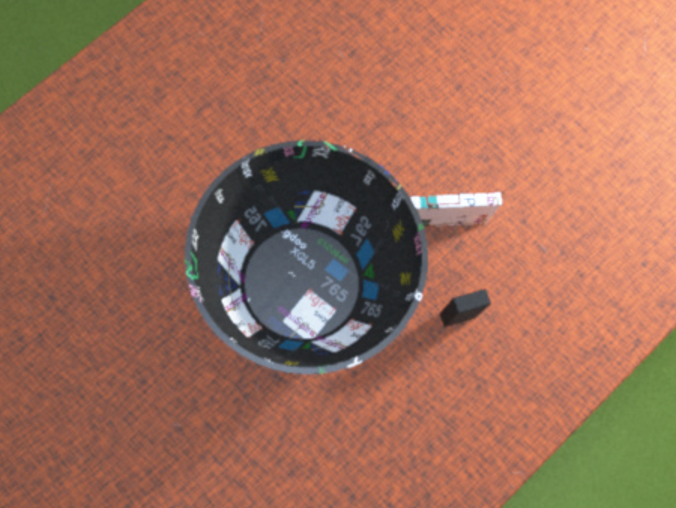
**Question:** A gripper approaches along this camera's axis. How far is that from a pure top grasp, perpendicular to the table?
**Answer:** 17°.

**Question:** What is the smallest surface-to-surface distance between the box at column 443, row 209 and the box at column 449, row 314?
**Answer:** 7 cm.

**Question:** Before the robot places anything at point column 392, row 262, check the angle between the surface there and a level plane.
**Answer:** 64°.

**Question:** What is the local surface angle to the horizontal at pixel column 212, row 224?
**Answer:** 71°.

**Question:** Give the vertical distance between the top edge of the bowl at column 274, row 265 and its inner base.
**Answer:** 9 cm.

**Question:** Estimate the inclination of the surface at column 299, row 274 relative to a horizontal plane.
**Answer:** 0°.

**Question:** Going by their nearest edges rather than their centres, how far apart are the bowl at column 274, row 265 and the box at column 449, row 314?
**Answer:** 3 cm.

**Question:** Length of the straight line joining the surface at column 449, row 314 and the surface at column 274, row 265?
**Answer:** 16 cm.

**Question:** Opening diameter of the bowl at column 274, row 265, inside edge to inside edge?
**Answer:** 18 cm.

